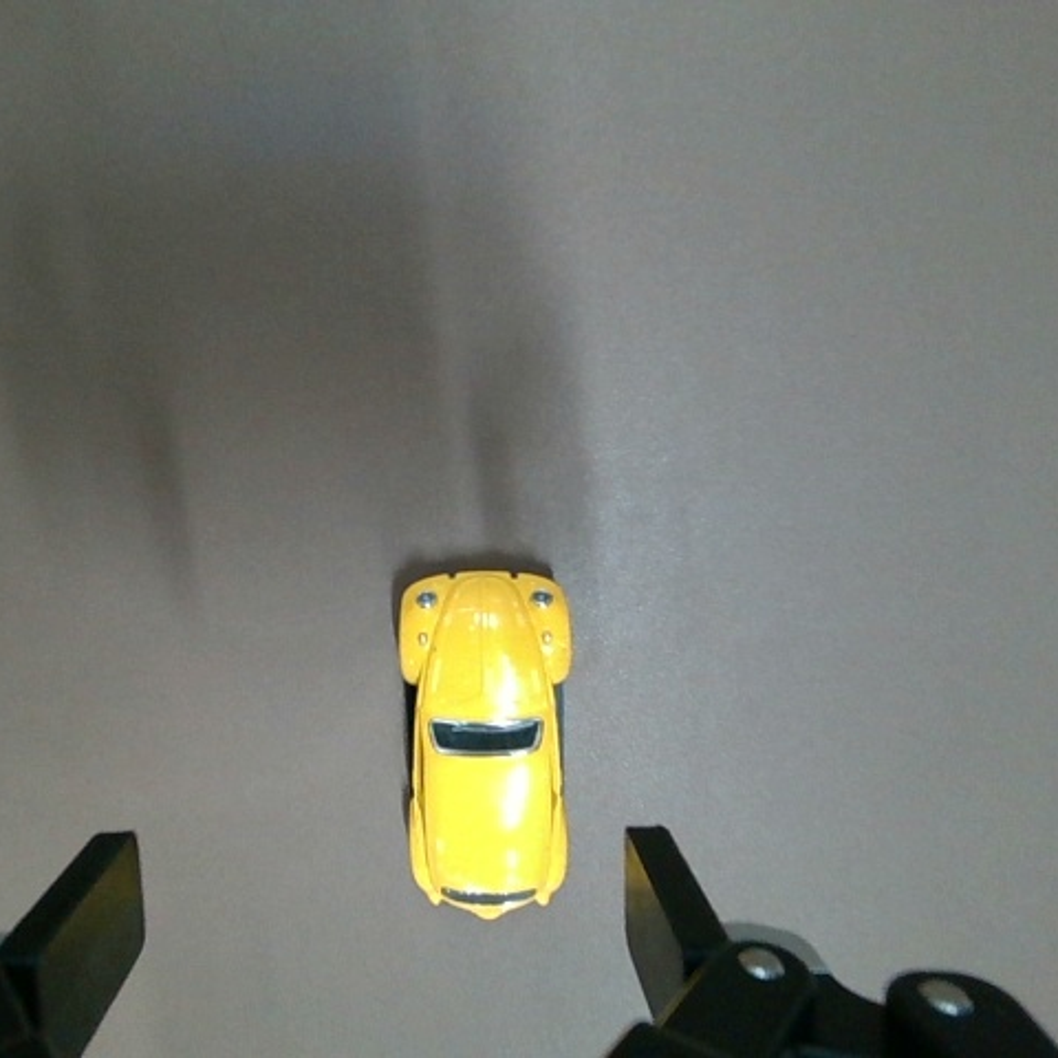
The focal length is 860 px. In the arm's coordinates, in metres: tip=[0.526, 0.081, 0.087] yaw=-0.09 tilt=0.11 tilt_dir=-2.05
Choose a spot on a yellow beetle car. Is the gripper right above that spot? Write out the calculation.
Yellow beetle car: at (483, 638)
Spot straight below the gripper: (406, 717)
Gap right in the image: about 0.019 m
Gap up in the image: about 0.022 m
Image right, in the arm's axes = (cos(yaw), sin(yaw)) = (cos(-0.09), sin(-0.09)) = (0.996, -0.090)
Image up, in the arm's axes = (-sin(yaw), cos(yaw)) = (0.090, 0.996)
Move = gap right * image right + gap up * image up = 0.019 * (0.996, -0.090) + 0.022 * (0.090, 0.996) = (0.021, 0.020) m
Goal = tip + move = (0.526, 0.081) + (0.021, 0.020) = (0.547, 0.101) m
Distance to move = sqrt(0.021^2 + 0.020^2) = 0.029 m
Lined up (within 0.02 m)? 0.029 >= 0.02, so no
